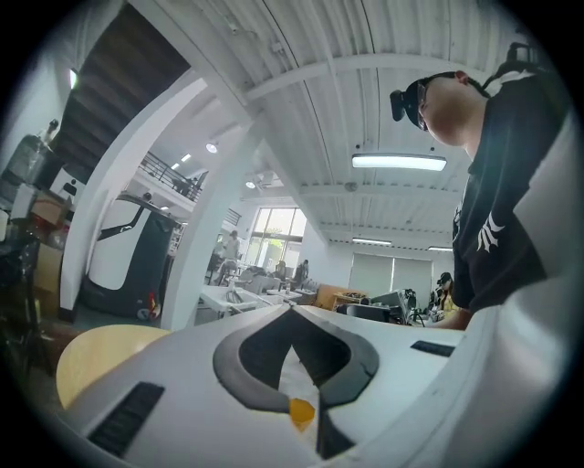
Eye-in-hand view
Weighing point (x=297, y=295) against point (x=319, y=303) for camera distance, the nearer is point (x=297, y=295).
The depth of point (x=282, y=284) is 245 centimeters.
From the lens, point (x=401, y=210) is about 250 centimeters away.
For point (x=360, y=184) versus point (x=381, y=223), closer to the camera is point (x=360, y=184).
The range from the camera to point (x=171, y=276) is 86 centimeters.
As the crow flies, point (x=282, y=284) to point (x=360, y=184) is 228 centimeters.
The real-world distance between point (x=381, y=223) and point (x=297, y=295) is approximately 283 centimeters.
